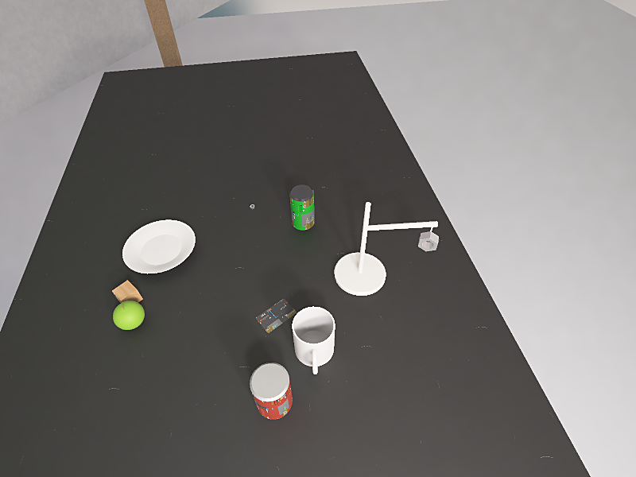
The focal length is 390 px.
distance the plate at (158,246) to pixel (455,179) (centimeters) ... 208.6
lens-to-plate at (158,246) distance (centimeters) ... 109.5
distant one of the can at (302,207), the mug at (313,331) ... can
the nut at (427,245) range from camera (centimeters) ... 86.4
